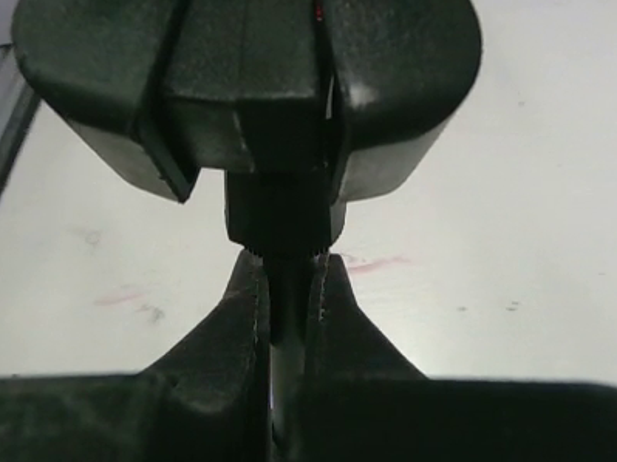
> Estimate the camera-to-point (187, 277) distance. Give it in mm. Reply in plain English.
Close to 481 mm.
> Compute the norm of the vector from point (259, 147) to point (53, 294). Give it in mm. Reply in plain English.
About 458 mm.
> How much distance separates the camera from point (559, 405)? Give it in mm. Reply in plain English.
It's 33 mm away.
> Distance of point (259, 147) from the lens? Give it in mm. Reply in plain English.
79 mm.
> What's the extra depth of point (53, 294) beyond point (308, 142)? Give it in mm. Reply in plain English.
Looks like 410 mm.
